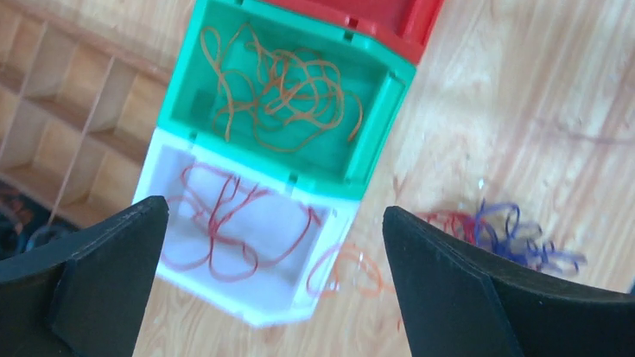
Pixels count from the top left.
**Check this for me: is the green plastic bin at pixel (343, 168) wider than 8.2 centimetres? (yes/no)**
Yes.

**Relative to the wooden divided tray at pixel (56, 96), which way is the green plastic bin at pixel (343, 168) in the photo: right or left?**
Right.

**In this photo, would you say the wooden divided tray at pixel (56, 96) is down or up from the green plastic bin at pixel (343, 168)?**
Up.

